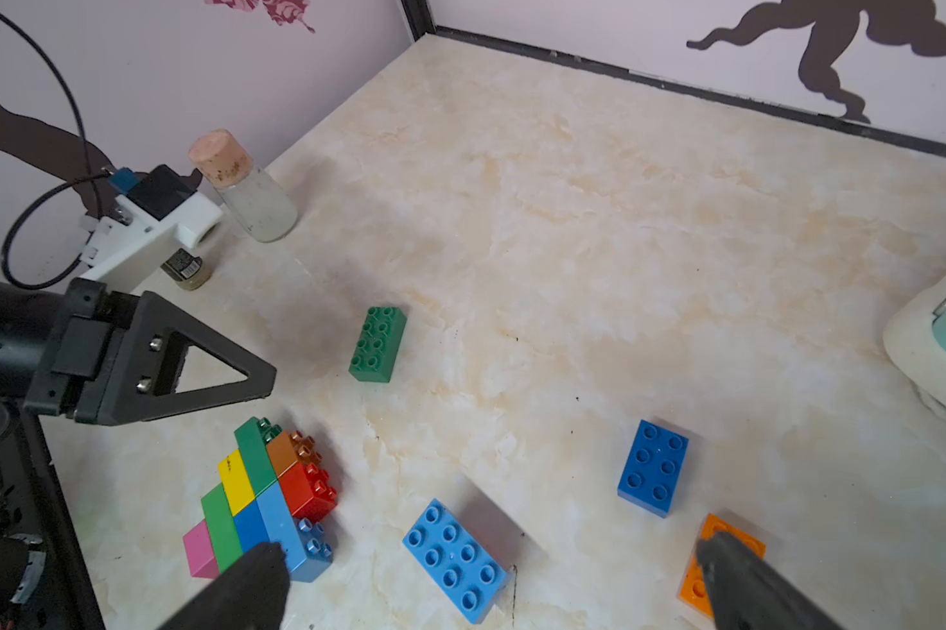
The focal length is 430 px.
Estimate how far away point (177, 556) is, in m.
0.352
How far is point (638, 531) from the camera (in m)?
0.291
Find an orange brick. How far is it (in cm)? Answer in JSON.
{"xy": [691, 595], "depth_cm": 25.5}
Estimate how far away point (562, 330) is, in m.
0.387
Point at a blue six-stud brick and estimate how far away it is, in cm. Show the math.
Pixel: (657, 453)
Endpoints: (641, 506), (666, 430)
Apparent span = sqrt((666 - 641)**2 + (506 - 430)**2) = 80 px
Real span ~ 5.1 cm
Depth = focal length * real span / apparent span = 430 * 5.1 / 80 = 27.4 cm
